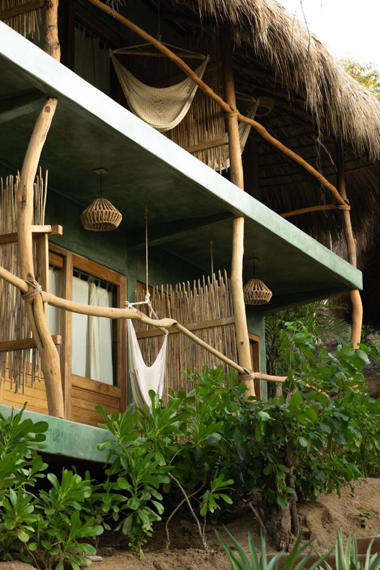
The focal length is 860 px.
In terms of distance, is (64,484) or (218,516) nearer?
(64,484)

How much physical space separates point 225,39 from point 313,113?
123cm

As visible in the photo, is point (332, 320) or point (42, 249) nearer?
point (42, 249)

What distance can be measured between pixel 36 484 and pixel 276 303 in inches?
196

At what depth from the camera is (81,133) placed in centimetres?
624

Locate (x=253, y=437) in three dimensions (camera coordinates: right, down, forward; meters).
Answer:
(0.40, 0.97, 5.47)

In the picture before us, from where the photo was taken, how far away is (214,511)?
576 centimetres

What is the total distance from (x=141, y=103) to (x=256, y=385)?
3.47 meters

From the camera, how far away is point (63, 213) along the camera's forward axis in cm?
740

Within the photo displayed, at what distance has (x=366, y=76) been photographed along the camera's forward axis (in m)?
23.5

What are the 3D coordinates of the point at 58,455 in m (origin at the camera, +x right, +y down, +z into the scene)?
(-0.81, 1.06, 5.33)

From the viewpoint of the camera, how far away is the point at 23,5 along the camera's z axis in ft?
20.1

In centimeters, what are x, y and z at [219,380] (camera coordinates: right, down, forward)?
(20, 66, 596)

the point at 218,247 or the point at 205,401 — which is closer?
the point at 205,401

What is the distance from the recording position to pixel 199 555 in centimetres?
519

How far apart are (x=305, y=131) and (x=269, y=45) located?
7.07 ft

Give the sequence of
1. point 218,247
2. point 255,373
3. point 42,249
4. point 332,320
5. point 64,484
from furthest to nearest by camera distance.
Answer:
point 332,320, point 218,247, point 255,373, point 42,249, point 64,484

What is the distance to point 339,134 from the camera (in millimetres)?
8961

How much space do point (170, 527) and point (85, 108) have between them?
287cm

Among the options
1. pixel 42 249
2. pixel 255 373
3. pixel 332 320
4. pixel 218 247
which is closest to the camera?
pixel 42 249

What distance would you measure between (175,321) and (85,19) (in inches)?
133

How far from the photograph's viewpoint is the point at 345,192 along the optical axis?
9.88 meters

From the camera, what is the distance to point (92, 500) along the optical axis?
5.05m
